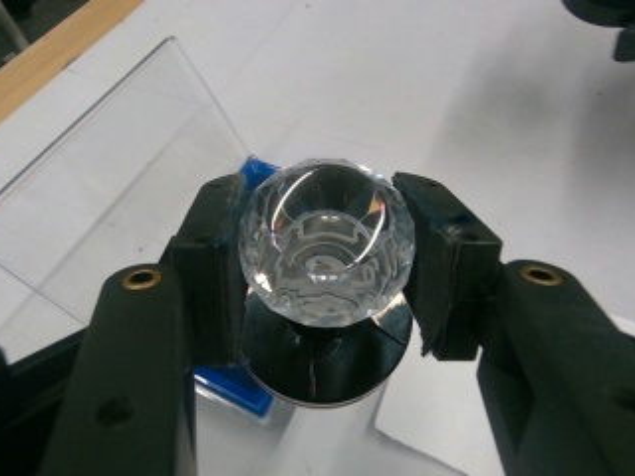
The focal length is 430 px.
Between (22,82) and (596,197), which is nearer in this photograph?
(596,197)

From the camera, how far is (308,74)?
34.3 cm

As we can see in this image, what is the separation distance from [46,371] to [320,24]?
0.382 meters

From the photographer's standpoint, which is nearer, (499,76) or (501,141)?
(501,141)

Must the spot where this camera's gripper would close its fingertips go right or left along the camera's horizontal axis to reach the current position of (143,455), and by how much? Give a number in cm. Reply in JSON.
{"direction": "left", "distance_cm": 1.8}

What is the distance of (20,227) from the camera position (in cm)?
17.6

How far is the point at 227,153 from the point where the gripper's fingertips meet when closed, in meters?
0.208

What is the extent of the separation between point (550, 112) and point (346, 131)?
14.2cm

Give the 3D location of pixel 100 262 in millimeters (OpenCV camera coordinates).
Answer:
(-130, 15, 252)

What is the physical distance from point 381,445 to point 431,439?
0.022 meters

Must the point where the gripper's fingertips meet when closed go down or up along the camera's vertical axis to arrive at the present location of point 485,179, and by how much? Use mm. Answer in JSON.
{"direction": "up", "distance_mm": 32}

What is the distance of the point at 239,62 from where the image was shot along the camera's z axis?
14.07 inches

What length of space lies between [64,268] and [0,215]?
94mm

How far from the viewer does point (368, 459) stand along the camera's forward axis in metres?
0.188

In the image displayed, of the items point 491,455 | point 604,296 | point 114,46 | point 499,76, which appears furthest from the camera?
point 114,46

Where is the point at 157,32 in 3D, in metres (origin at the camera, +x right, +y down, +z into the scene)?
(-0.148, -0.190, 0.390)

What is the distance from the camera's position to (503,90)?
319 mm

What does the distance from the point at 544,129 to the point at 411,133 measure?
0.288ft

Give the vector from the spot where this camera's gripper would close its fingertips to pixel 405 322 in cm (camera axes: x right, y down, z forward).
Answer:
(2.3, 2.6, 0.5)

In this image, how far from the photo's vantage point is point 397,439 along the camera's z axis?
0.192m

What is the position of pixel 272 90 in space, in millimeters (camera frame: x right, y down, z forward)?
(-35, -115, 334)

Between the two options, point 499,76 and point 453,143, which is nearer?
point 453,143

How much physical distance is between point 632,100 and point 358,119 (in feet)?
0.621

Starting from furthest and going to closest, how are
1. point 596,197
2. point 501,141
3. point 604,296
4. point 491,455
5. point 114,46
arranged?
point 114,46 → point 501,141 → point 596,197 → point 604,296 → point 491,455

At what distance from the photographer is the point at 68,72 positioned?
36.4cm

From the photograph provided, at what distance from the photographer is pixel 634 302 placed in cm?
22.4

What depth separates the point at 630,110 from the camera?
302mm
